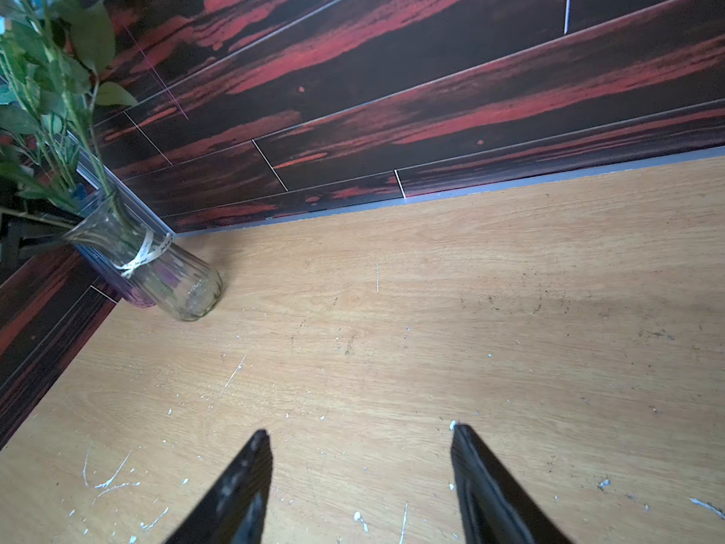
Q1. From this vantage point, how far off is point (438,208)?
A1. 46.8 centimetres

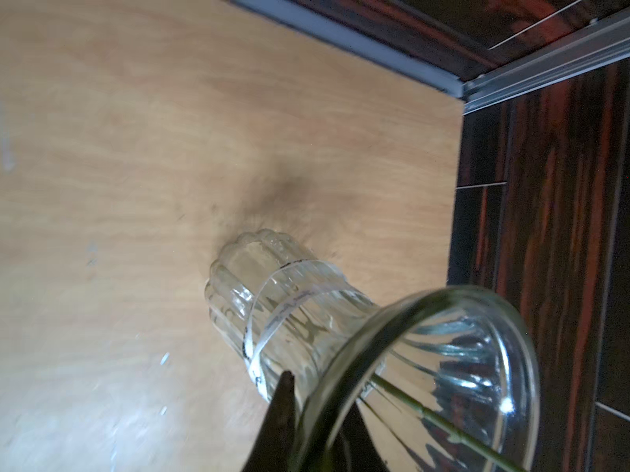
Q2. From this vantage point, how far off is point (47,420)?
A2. 19.9 centimetres

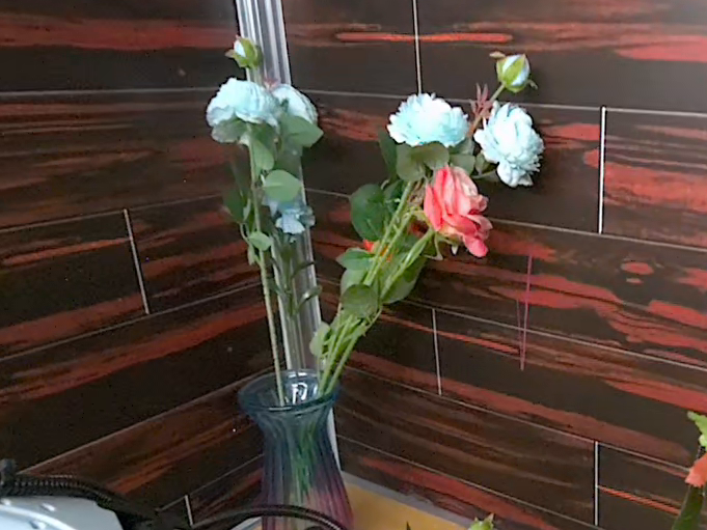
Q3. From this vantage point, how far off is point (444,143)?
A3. 66.9 centimetres

